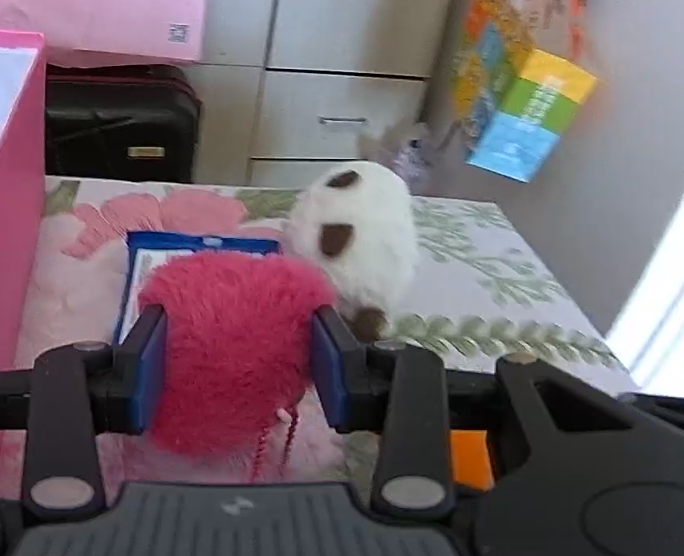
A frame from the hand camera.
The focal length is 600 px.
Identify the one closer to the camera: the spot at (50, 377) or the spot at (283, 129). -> The spot at (50, 377)
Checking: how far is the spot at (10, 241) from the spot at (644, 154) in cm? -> 68.7 centimetres
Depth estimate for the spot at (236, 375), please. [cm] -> 13.9 centimetres
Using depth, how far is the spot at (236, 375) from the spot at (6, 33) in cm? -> 24.4 centimetres
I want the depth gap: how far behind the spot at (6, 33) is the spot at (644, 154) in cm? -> 39.9 centimetres
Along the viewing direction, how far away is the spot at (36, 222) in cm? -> 29.2 centimetres
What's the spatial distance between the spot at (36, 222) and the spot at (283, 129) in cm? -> 84.7 centimetres
